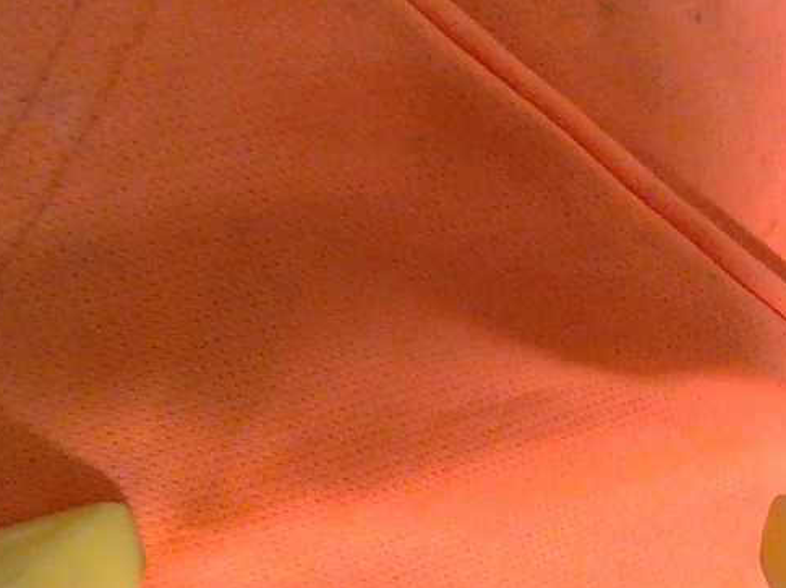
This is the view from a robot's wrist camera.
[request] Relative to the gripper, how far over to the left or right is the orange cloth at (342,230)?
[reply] 1.7 centimetres to the left.
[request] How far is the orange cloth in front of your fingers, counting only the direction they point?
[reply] 2.4 centimetres.
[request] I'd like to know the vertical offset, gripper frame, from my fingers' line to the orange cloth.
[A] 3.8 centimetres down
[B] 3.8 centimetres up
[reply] [B] 3.8 centimetres up
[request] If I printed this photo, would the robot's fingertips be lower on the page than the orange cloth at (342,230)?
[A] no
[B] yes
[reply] [B] yes
